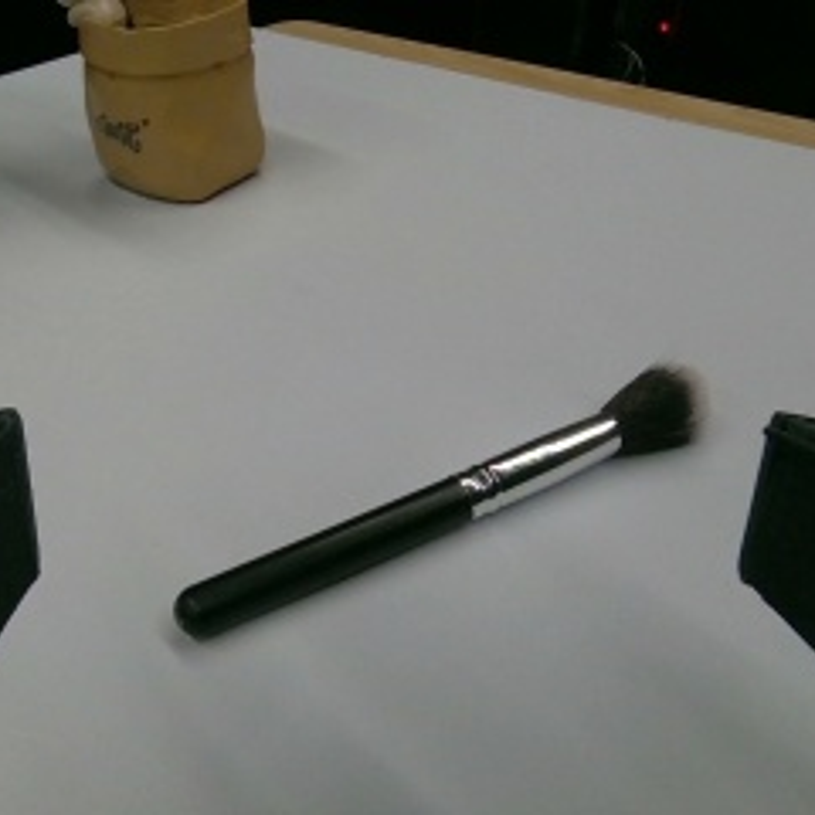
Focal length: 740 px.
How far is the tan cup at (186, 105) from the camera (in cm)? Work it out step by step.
True size ≈ 7.5 cm
Opposite edges: (90, 116), (252, 98)
Size in the image = √((252 - 90)² + (116 - 98)²) = 163 px
Distance = focal length × true size / size in the image = 740 × 7.5 / 163 = 34.0 cm
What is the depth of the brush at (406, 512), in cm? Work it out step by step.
True size ≈ 14.0 cm
Opposite edges: (175, 608), (693, 395)
Size in the image = √((693 - 175)² + (608 - 395)²) = 560 px
Distance = focal length × true size / size in the image = 740 × 14.0 / 560 = 18.5 cm
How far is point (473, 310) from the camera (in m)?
0.261
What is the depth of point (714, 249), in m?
0.282
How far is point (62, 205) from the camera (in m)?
0.349
